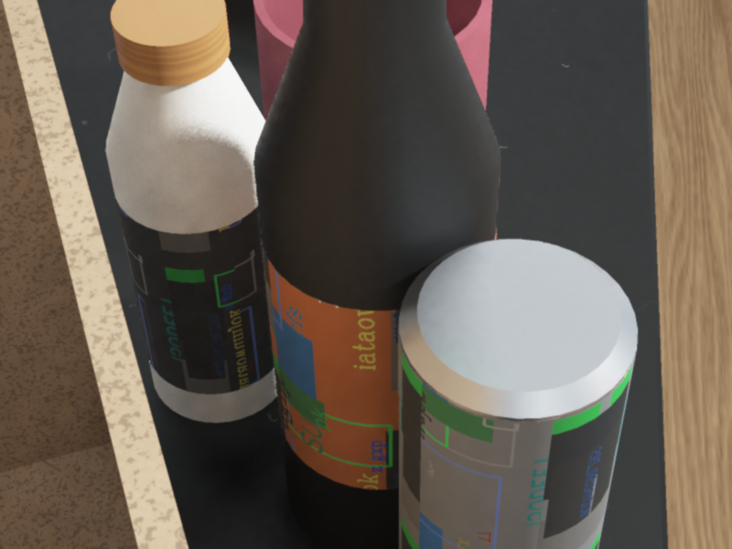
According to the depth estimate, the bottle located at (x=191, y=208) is 384 mm from the camera.
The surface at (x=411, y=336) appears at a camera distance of 305 mm.
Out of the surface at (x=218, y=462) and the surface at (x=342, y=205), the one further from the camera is the surface at (x=218, y=462).
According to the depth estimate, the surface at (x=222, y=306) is 415 mm from the camera.
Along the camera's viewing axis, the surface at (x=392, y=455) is 376 mm out.
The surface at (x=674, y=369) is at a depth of 1606 mm.
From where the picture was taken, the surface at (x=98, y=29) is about 601 mm away.
